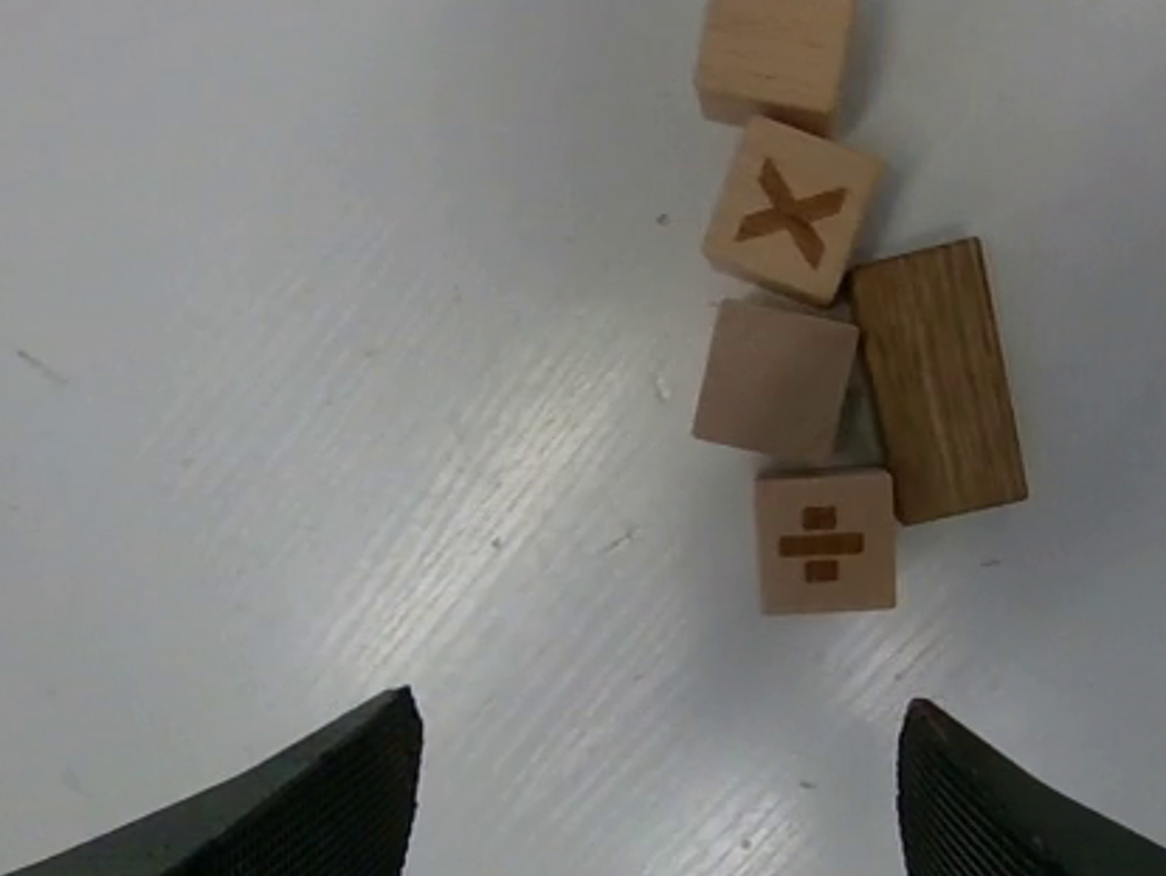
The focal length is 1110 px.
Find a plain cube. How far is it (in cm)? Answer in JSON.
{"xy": [775, 378], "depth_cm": 23.6}
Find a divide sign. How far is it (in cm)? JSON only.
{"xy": [826, 536], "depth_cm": 24.1}
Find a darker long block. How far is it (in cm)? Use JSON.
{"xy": [939, 378], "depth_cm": 24.7}
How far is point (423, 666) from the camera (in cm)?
28.4
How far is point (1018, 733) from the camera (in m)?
0.274
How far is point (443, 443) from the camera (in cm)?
27.3
